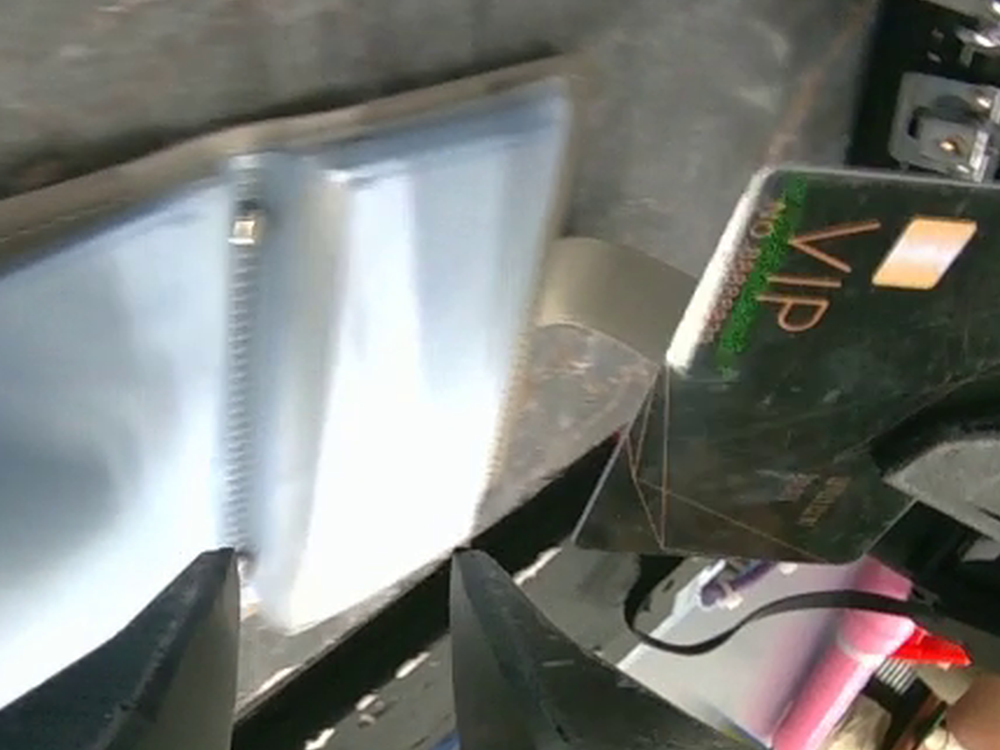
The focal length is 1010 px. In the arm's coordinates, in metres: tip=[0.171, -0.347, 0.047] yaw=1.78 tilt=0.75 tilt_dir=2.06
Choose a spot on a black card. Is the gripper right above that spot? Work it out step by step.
Black card: pixel (898, 289)
Going straight down, the gripper lands at: (193, 447)
Error right in the image ≈ 0.062 m
Error up in the image ≈ 0.041 m
Image right, in the arm's axes = (cos(yaw), sin(yaw)) = (cos(1.78), sin(1.78)) = (-0.208, 0.978)
Image up, in the arm's axes = (-sin(yaw), cos(yaw)) = (-0.978, -0.208)
Move = error right × image right + error up × image up = 0.062 × (-0.208, 0.978) + 0.041 × (-0.978, -0.208) = (-0.053, 0.052) m
Goal = tip + move = (0.171, -0.347) + (-0.053, 0.052) = (0.118, -0.295) m
Length of the move = √((-0.053)² + 0.052²) = 0.074 m
Lined up (within 0.02 m)? 0.074 ≥ 0.02, so no
